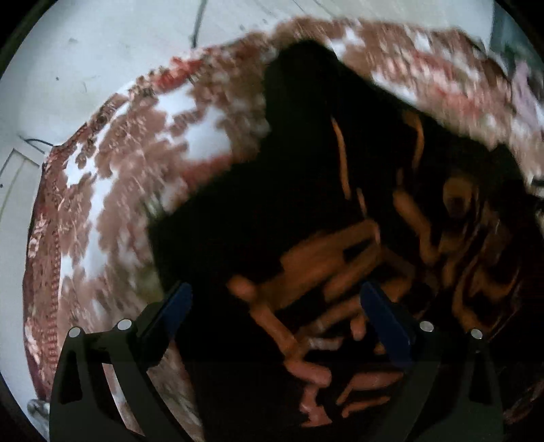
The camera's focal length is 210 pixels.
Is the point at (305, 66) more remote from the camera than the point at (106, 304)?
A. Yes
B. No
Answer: A
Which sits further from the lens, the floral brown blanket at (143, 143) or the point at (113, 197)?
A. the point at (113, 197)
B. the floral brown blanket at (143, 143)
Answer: B
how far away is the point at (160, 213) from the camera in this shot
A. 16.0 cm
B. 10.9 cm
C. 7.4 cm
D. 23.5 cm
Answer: D
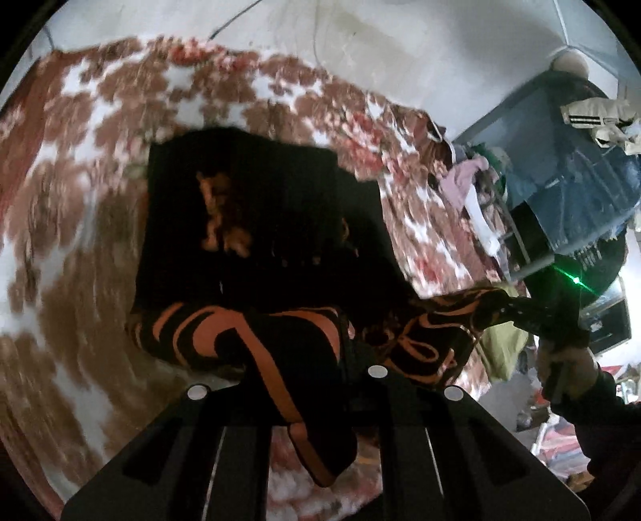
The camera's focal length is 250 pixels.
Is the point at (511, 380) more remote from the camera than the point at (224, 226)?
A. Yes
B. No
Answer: A
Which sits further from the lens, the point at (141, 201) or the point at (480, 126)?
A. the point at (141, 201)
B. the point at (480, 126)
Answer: B
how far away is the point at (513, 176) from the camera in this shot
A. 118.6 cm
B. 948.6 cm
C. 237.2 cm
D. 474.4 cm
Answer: A
